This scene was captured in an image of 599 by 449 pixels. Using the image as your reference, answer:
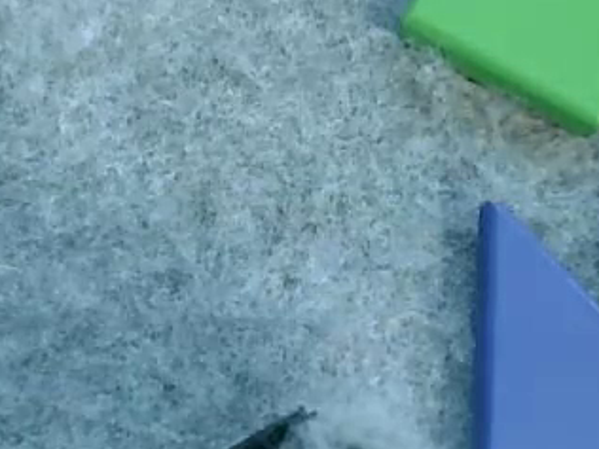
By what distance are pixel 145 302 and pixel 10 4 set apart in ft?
0.17

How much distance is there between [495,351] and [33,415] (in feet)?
0.24

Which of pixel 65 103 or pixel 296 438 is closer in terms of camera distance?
pixel 296 438

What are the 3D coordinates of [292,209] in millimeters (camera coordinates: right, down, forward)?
(-1, -2, 138)

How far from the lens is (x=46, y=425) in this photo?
0.439 feet

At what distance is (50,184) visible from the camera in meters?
0.14

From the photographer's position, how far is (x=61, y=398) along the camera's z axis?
13.4cm

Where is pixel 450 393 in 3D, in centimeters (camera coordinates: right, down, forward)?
(2.4, 2.6, 13.2)

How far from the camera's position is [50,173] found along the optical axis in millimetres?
140

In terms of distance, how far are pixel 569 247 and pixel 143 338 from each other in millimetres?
69

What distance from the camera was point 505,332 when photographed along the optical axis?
0.12 meters

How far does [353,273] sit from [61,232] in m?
0.05

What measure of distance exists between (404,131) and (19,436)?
7.7cm

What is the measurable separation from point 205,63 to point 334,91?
0.02m

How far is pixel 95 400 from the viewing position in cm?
13.4

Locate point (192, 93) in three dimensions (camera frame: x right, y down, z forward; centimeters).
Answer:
(-1.7, -2.1, 14.2)

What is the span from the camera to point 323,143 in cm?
13.9

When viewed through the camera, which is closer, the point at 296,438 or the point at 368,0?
the point at 296,438

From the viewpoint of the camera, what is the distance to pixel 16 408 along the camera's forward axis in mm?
134

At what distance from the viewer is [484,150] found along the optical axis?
0.14 metres
